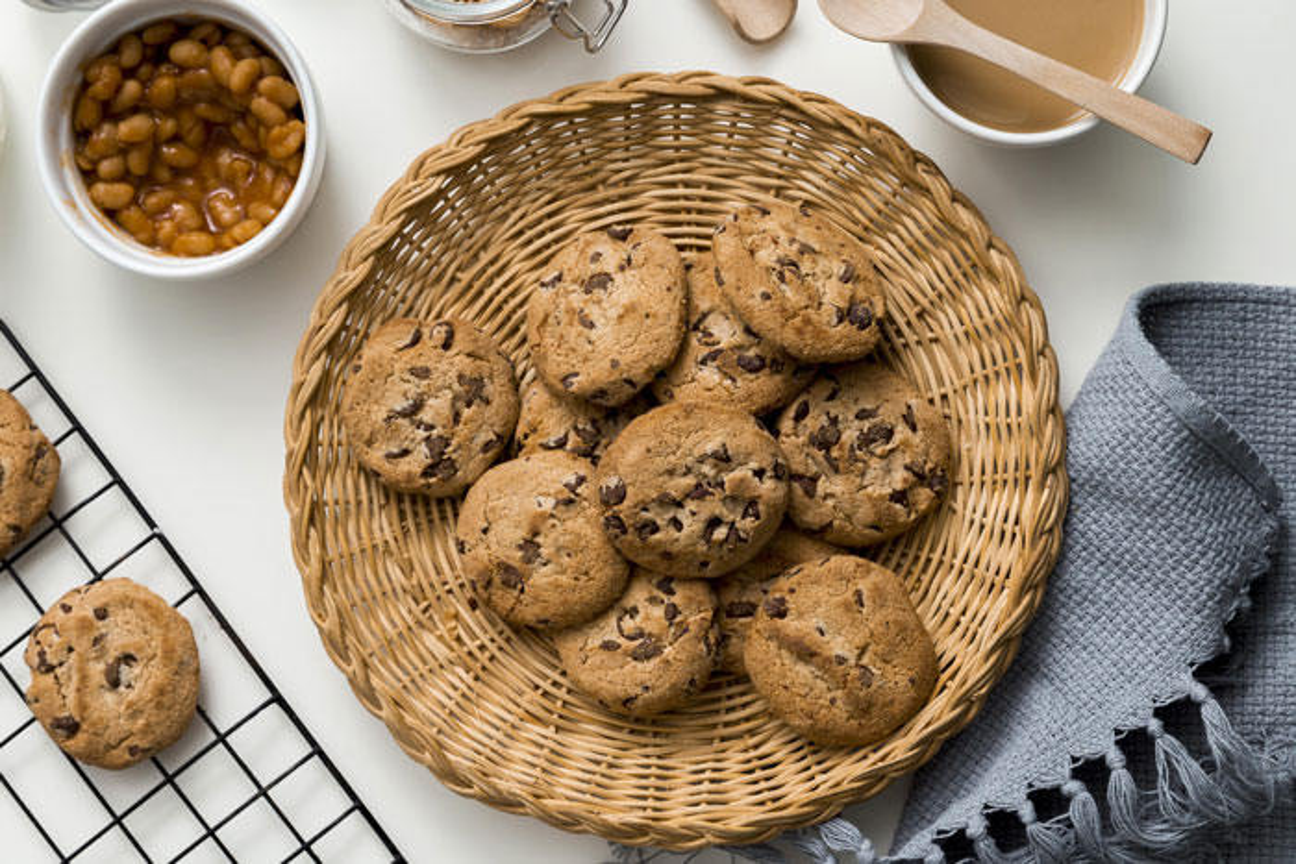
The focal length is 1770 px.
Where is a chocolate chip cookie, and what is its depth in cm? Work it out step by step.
Location: (841, 652)
Opposite edges: (780, 578), (900, 724)
Size in the image = sqrt((900 - 780)^2 + (724 - 578)^2) = 189 px
Real size: about 7.0 cm
Depth = focal length * real size / size in the image = 1770 * 7.0 / 189 = 65.6 cm
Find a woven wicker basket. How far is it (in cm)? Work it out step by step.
Location: (491, 278)
Opposite edges: (447, 783), (885, 128)
Size in the image = sqrt((885 - 447)^2 + (783 - 128)^2) = 788 px
Real size: about 30.4 cm
Depth = focal length * real size / size in the image = 1770 * 30.4 / 788 = 68.3 cm
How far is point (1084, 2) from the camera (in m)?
0.666
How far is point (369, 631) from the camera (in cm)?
68.4
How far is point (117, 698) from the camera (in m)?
0.690
